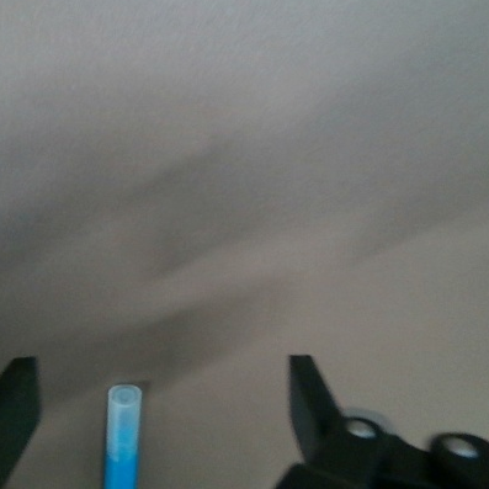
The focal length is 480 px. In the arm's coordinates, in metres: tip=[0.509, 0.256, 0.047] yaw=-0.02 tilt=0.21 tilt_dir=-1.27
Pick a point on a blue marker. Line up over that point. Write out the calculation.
Blue marker: pixel (125, 397)
Where the gripper would land: (161, 291)
Offset right in the image ≈ -0.019 m
Offset up in the image ≈ -0.054 m
Image right, in the arm's axes = (cos(yaw), sin(yaw)) = (cos(-0.02), sin(-0.02)) = (1.000, -0.020)
Image up, in the arm's axes = (-sin(yaw), cos(yaw)) = (0.020, 1.000)
Move = offset right * image right + offset up * image up = -0.019 * (1.000, -0.020) + (-0.054) * (0.020, 1.000) = (-0.020, -0.054) m
New position = tip + move = (0.509, 0.256) + (-0.020, -0.054) = (0.489, 0.202) m
Length of the move = sqrt((-0.020)^2 + (-0.054)^2) = 0.058 m
Lined up to begin with (within 0.02 m)? 0.058 >= 0.02, so no
